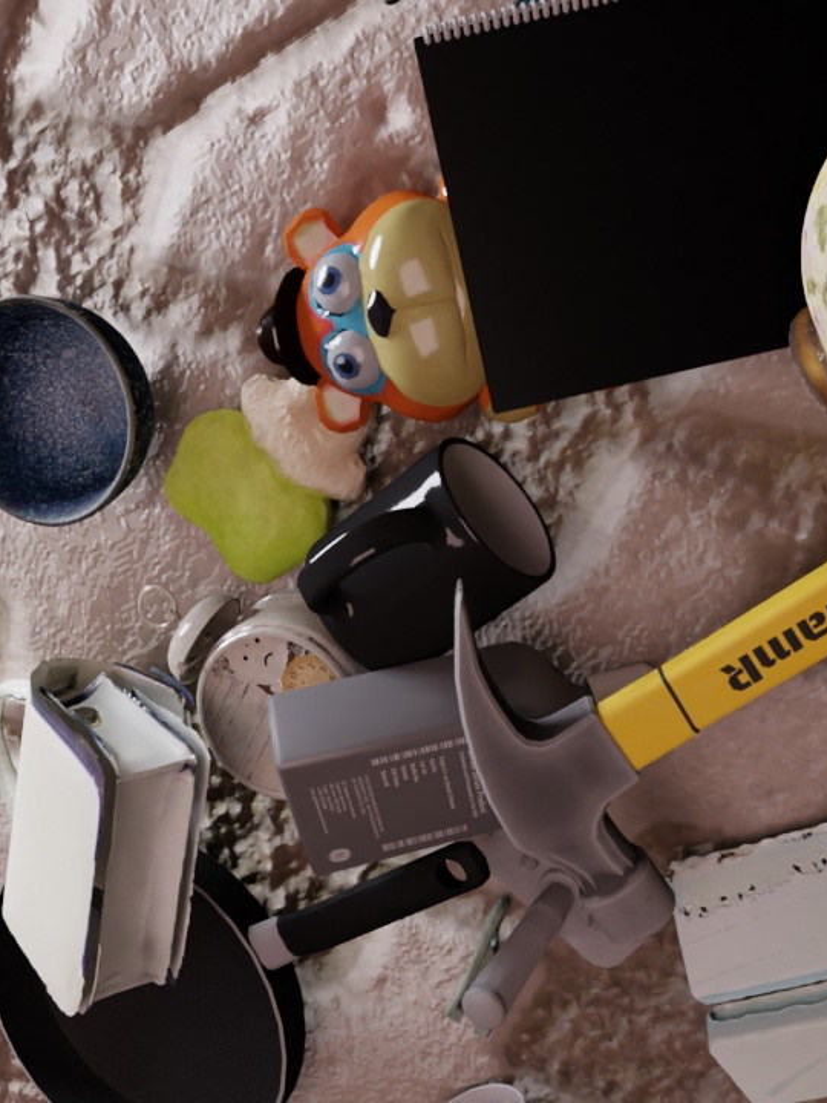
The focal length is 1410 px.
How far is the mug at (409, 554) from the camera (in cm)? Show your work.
Opposite edges: (332, 637), (522, 487)
Real span ≈ 10.9 cm
Span in pixels = √((522 - 332)² + (637 - 487)²) = 242 px
Depth = focal length × real span / span in pixels = 1410 × 10.9 / 242 = 63.5 cm
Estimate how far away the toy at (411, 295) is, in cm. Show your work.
Opposite edges: (288, 224), (542, 407)
Real span ≈ 13.6 cm
Span in pixels = √((542 - 288)² + (407 - 224)²) = 313 px
Depth = focal length × real span / span in pixels = 1410 × 13.6 / 313 = 61.3 cm
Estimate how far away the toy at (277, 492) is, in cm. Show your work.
Opposite edges: (365, 423), (233, 573)
Real span ≈ 9.7 cm
Span in pixels = √((365 - 233)² + (573 - 423)²) = 200 px
Depth = focal length × real span / span in pixels = 1410 × 9.7 / 200 = 68.4 cm
